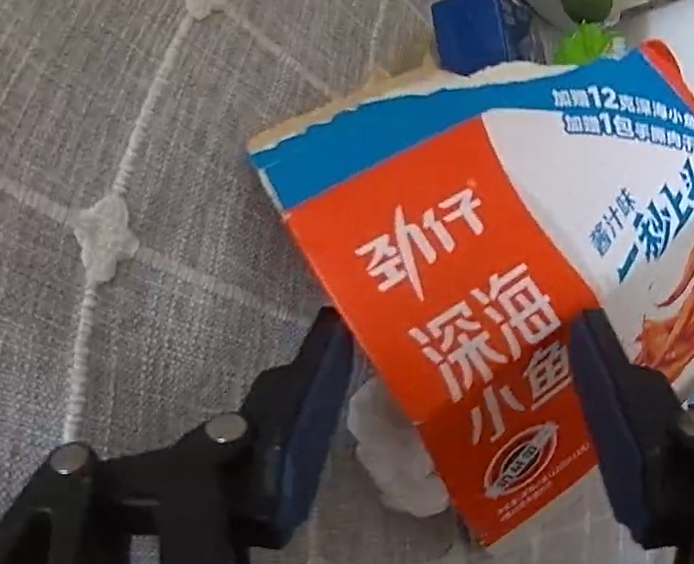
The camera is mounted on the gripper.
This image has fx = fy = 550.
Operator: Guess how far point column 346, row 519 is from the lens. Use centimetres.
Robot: The camera is 14.6 centimetres from point column 346, row 519.
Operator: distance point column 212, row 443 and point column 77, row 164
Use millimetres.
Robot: Approximately 60 millimetres.
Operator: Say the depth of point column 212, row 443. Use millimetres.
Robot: 89 millimetres from the camera.
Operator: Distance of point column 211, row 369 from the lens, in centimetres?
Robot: About 12.3 centimetres.
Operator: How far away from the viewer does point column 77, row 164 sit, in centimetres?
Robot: Estimated at 10.1 centimetres.
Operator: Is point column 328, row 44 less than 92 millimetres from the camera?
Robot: No.
